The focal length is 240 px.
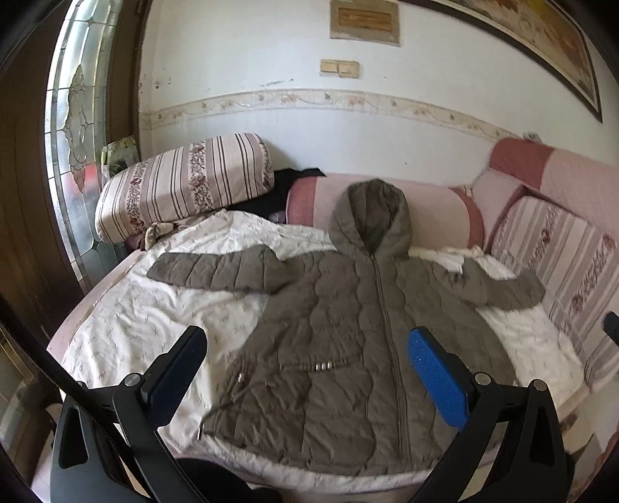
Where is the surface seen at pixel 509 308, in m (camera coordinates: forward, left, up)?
(0.495, -0.583, -0.145)

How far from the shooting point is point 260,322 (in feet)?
1.440

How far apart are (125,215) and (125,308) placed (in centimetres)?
44.9

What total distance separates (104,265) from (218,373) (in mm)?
962

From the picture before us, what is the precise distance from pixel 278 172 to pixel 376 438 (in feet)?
3.276

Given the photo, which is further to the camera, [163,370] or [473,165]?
[473,165]

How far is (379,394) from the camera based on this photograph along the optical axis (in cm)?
30.1

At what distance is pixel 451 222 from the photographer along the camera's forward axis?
799 mm

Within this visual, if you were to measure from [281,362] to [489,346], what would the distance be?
415mm

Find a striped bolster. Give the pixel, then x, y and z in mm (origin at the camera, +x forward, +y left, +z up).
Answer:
(186, 182), at (740, 435, 271)

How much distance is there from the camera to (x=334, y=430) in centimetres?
25.4

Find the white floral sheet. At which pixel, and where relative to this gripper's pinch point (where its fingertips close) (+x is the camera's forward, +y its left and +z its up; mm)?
(155, 317), offset (311, 341, -98)

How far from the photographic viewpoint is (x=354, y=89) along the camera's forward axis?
0.846 m

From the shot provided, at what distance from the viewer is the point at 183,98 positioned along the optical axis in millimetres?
895

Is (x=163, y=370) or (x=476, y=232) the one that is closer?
(x=163, y=370)

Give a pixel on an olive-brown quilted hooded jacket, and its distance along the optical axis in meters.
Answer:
(348, 329), 0.436 meters

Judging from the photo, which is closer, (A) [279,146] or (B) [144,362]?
(B) [144,362]

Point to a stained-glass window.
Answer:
(74, 155)

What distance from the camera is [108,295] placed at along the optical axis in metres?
0.468

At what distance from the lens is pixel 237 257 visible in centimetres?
63.6

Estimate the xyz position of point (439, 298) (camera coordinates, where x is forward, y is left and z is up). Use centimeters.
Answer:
(52.4, -32.8, -10.0)
